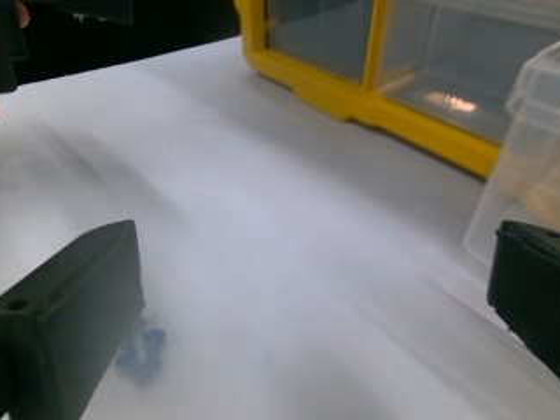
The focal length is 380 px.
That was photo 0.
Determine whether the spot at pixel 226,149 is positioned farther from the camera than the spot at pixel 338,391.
Yes.
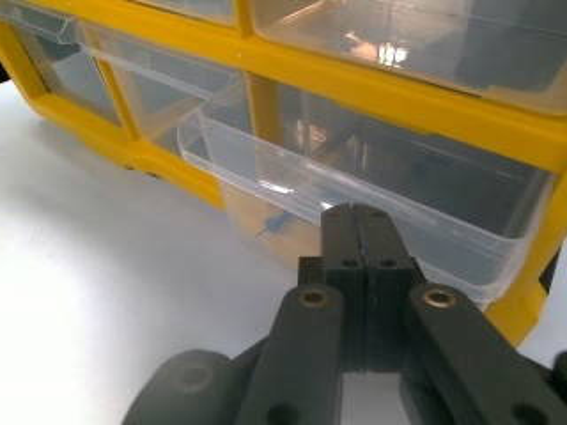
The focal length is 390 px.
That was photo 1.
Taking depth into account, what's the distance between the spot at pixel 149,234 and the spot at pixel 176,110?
7.8 cm.
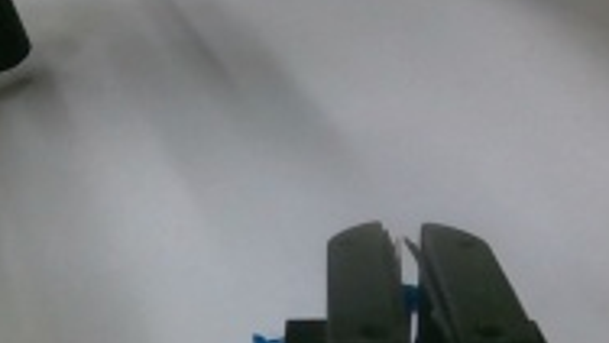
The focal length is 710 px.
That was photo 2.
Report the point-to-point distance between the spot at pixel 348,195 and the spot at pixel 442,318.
12.2 cm.
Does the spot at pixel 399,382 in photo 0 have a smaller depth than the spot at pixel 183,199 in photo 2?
Yes.
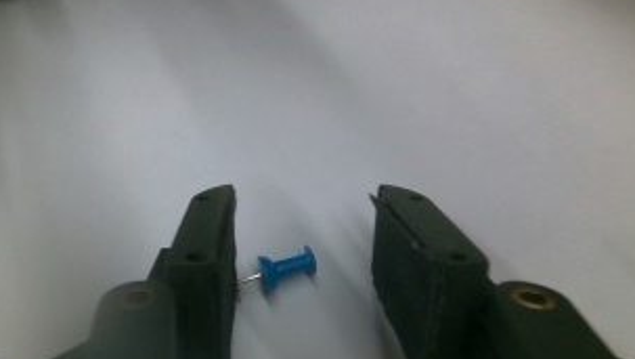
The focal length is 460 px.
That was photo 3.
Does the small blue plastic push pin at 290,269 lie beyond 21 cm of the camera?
No.
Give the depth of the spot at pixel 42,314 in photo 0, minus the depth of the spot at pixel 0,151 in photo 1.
-26.2 cm.
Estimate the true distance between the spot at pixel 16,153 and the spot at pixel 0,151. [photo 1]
1.5 cm.
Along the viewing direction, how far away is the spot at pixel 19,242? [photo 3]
11.6 cm.
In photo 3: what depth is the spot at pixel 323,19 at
16.0 cm.
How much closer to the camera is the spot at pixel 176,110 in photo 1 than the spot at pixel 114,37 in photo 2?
5.8 cm.
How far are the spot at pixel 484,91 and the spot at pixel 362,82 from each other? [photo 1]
3.8 cm.
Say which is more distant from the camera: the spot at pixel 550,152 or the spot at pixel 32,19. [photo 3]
The spot at pixel 32,19.
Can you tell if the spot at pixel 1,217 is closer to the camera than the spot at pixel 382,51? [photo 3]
Yes.
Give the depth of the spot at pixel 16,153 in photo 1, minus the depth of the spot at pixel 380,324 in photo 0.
15.9 cm.
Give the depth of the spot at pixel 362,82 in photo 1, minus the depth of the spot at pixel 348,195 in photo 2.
-7.9 cm.
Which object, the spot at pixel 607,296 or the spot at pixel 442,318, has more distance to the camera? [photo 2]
The spot at pixel 607,296.
